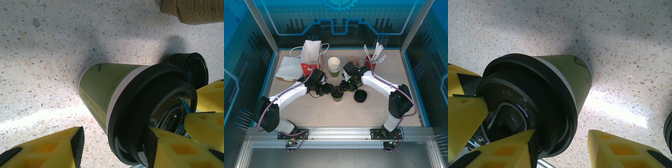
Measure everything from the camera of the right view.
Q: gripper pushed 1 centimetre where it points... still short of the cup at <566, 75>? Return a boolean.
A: True
